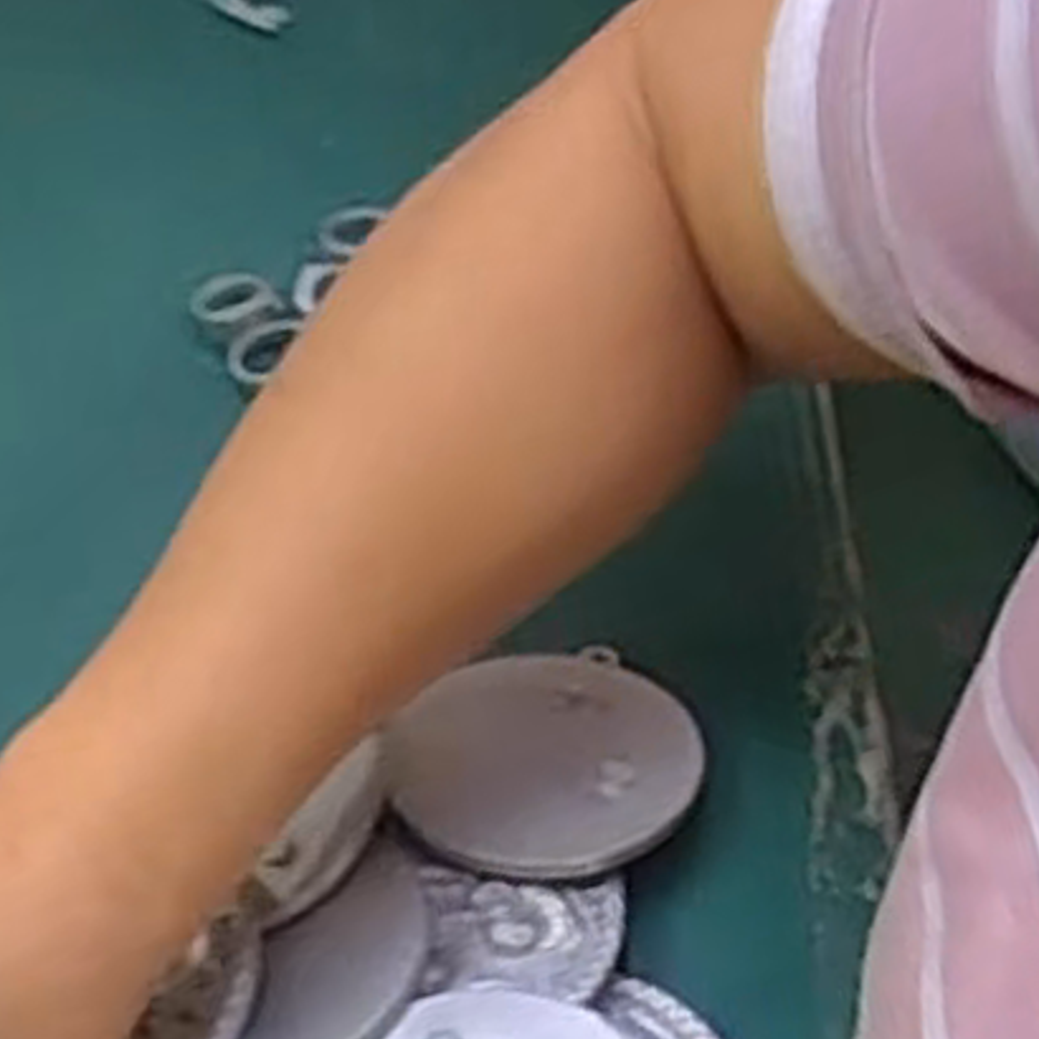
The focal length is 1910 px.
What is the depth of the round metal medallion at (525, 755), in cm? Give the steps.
Edges: (385, 767), (706, 767)
Actual span ≈ 7.5 cm
Apparent span = 706 - 385 = 321 px
Depth = focal length * actual span / apparent span = 1910 * 7.5 / 321 = 44.6 cm
